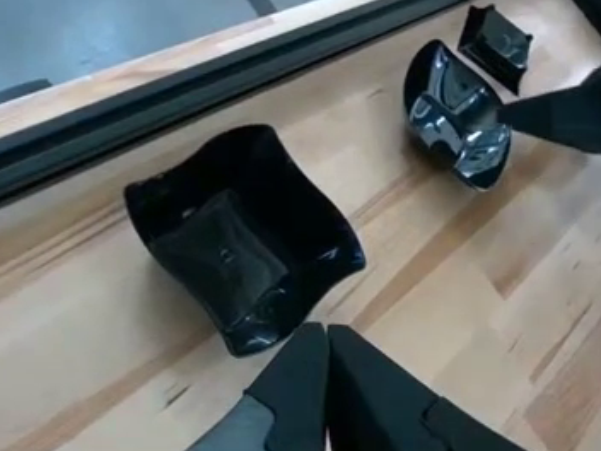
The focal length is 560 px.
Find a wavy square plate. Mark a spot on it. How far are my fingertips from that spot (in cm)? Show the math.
Where the fingertips would meet: at (335, 355), depth ≈ 11.0 cm
Wavy square plate: at (241, 253), depth ≈ 27.2 cm
Forward = object depth − fingertip depth = 27.2 − 11.0 = 16.2 cm
Right of the fingertips ≈ -3.1 cm
Down from the fingertips ≈ -2.1 cm
Distance = √(forward² + right² + down²) = √(16.2² + (-3.1)² + (-2.1)²) = 16.6 cm
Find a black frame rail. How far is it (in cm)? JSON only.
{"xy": [77, 123], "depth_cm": 24.4}
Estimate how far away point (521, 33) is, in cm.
44.1
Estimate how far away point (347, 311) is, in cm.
28.8
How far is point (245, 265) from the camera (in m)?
0.270
